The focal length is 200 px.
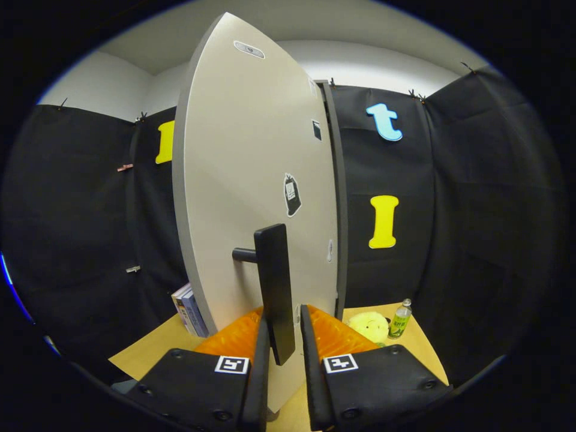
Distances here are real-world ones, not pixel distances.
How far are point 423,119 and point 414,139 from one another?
207 millimetres

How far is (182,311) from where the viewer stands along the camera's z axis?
581mm

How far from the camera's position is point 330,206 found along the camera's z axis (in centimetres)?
37.9

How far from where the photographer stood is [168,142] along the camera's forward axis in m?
0.920

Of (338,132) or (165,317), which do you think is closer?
(338,132)

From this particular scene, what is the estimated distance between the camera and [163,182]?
3.103 ft

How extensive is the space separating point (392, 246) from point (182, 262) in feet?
3.946

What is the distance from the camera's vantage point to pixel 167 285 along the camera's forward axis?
1.007m

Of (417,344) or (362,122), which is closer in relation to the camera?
(417,344)

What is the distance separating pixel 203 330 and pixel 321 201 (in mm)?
716

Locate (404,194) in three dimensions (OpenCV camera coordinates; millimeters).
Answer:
(637, -140, 938)

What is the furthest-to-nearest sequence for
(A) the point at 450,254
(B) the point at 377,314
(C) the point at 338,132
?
(A) the point at 450,254 > (B) the point at 377,314 > (C) the point at 338,132

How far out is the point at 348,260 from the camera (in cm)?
102.4

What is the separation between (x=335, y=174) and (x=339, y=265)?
237 mm

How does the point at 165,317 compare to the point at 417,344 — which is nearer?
the point at 417,344

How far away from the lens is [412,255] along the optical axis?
972 millimetres

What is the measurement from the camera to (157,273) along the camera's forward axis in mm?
987

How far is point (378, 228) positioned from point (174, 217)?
3.667 feet

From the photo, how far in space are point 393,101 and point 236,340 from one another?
1342mm

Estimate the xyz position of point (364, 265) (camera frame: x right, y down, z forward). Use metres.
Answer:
(0.431, 0.316, 1.015)

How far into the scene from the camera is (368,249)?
1.003 meters

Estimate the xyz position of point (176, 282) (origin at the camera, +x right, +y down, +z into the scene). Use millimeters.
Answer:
(-687, 458, 1001)

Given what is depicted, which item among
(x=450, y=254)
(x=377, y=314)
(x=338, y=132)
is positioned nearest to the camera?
(x=338, y=132)
